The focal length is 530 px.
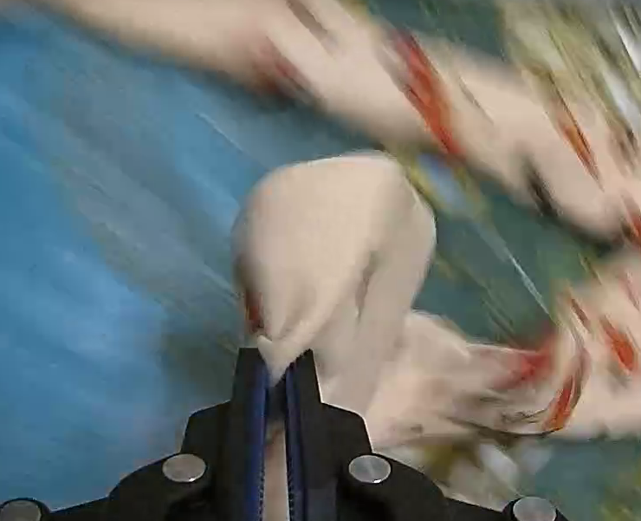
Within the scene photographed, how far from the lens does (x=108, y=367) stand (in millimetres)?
227

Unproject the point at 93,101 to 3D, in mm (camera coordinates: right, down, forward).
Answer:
(-116, -81, 247)

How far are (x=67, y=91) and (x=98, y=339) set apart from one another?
12.8 cm

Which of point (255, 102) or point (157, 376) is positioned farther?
point (255, 102)

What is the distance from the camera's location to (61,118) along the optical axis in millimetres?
239

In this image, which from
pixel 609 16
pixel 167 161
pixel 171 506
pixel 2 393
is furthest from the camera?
pixel 609 16

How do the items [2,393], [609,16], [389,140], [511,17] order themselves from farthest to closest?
1. [609,16]
2. [511,17]
3. [389,140]
4. [2,393]

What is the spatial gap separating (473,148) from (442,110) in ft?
0.101

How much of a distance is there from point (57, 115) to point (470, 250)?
24.0 cm

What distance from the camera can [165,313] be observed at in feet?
0.793

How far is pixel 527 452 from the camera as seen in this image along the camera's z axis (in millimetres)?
264

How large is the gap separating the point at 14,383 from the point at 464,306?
238 millimetres

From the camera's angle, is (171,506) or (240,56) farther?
(240,56)

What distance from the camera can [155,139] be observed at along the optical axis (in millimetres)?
256

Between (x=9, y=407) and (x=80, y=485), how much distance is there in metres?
0.048

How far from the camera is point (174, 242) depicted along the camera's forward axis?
25.0 cm

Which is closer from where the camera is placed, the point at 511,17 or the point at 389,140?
the point at 389,140

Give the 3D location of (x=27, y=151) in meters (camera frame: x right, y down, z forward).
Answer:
(-0.144, -0.053, 0.230)

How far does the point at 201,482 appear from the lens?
0.233ft

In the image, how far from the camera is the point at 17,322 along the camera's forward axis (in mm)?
215

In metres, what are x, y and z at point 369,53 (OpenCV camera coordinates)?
(0.031, -0.121, 0.297)

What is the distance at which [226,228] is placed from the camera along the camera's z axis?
0.858 ft

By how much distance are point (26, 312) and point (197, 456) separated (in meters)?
0.180
